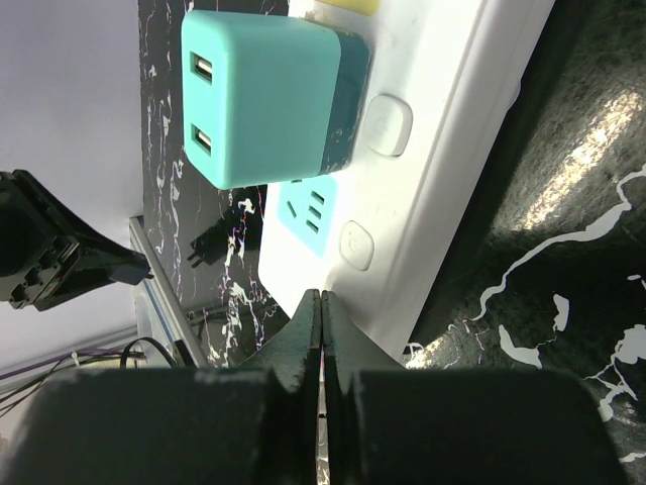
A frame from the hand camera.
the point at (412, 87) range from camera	101 millimetres
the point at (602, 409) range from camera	111 millimetres
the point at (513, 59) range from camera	97 millimetres
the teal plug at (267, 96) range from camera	94 millimetres
